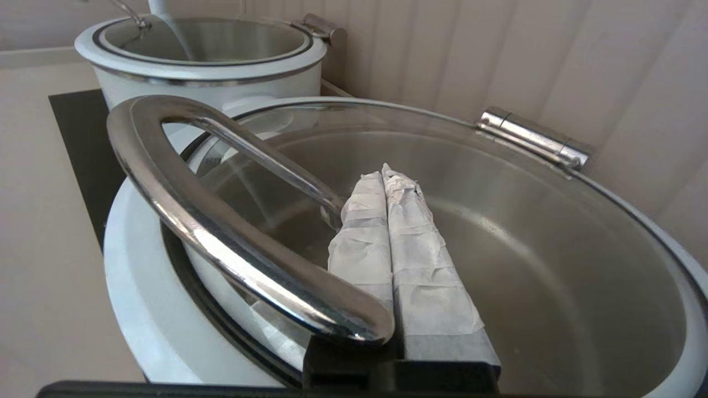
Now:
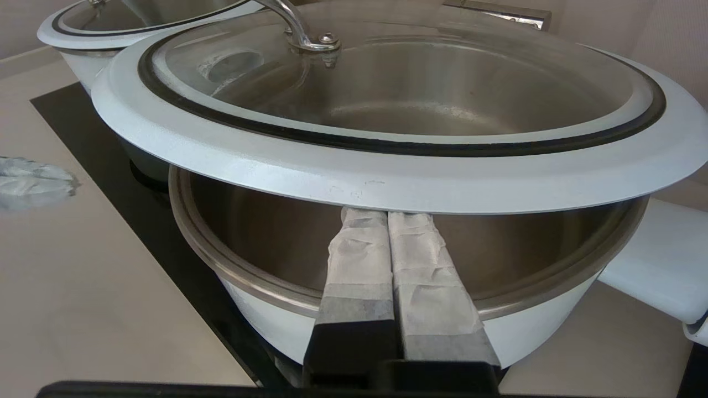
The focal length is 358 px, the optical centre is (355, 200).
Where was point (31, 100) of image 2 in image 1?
[49, 97]
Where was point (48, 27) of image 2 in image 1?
[88, 40]
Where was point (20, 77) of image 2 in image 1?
[47, 70]
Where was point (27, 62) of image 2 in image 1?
[59, 58]
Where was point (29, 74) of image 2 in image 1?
[56, 70]
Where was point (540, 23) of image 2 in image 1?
[585, 157]
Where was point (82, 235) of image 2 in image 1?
[53, 265]
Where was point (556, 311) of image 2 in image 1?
out of view
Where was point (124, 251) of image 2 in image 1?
[93, 295]
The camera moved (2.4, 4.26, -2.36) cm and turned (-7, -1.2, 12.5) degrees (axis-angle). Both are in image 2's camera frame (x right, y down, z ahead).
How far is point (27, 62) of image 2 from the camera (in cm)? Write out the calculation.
In image 1: (59, 58)
Lens distortion: small
Without the rotation = (59, 58) rotated by (7, 1.2, -12.5) degrees = (29, 79)
Parallax in y = 79 - 62 = 17 px
Pixels from centre = 79 - 200 = -121 px
Depth = (focal length · move down - pixels from centre · move ahead) / parallax = (358 · 4.26 - (-121) · (-2.36)) / 17 = (1525.08 - 285.56) / 17 = 1239.52 / 17 = 72.9 cm
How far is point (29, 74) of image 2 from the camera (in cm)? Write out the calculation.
In image 1: (56, 70)
Lens distortion: small
Without the rotation = (56, 70) rotated by (7, 1.2, -12.5) degrees = (30, 92)
Parallax in y = 92 - 74 = 18 px
Pixels from centre = 92 - 200 = -108 px
Depth = (focal length · move down - pixels from centre · move ahead) / parallax = (358 · 4.26 - (-108) · (-2.36)) / 18 = (1525.08 - 254.88) / 18 = 1270.2 / 18 = 70.6 cm
